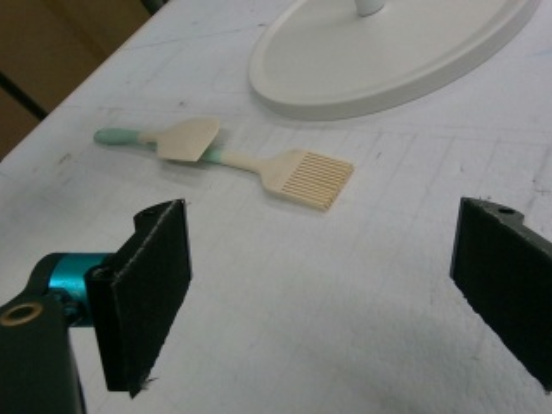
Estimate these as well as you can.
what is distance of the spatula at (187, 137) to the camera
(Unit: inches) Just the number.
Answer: 10.7
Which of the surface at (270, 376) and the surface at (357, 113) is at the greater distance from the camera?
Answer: surface at (357, 113)
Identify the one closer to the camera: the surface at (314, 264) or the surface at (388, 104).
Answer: surface at (314, 264)
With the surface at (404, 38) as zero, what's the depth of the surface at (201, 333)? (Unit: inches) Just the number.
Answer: -2.0
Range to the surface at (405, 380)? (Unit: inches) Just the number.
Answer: 4.9
